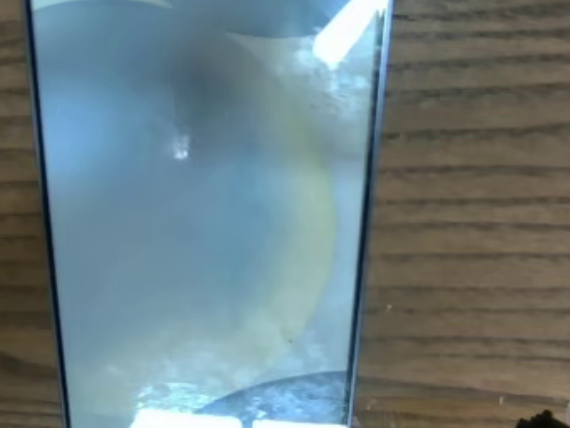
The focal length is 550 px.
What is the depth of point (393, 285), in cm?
13.8
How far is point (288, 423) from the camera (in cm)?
14.1
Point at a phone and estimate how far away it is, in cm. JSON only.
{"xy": [209, 54], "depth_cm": 11.3}
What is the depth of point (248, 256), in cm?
12.7
